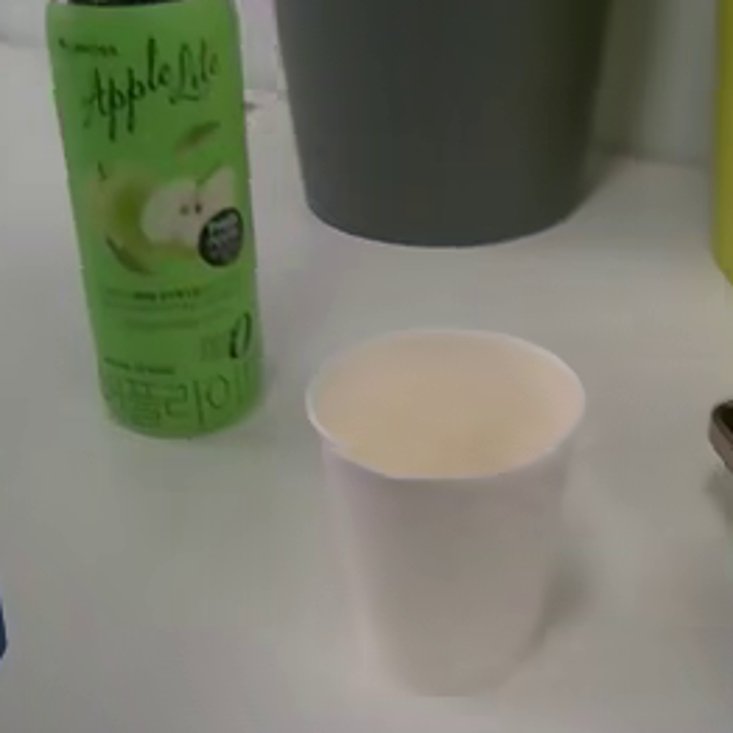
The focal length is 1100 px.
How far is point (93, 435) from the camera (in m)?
0.41
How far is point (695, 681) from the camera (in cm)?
30.4
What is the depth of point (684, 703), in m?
0.30
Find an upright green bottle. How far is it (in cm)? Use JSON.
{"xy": [155, 186], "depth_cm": 36.3}
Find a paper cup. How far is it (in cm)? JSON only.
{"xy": [451, 504], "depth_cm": 25.9}
